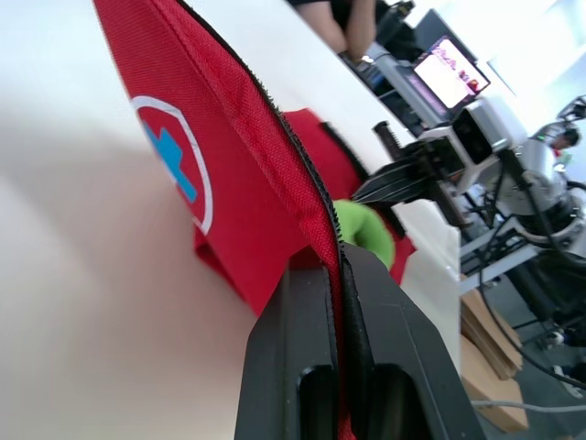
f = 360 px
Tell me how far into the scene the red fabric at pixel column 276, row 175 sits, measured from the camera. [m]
It's 0.082 m away.

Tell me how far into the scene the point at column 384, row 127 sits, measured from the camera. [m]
It's 0.398 m away.

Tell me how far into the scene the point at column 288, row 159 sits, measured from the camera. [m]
It's 0.082 m away.

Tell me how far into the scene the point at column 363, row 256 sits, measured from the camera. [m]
It's 0.078 m away.

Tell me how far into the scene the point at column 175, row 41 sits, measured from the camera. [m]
It's 0.092 m away.

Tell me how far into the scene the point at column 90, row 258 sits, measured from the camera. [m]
It's 0.177 m away.

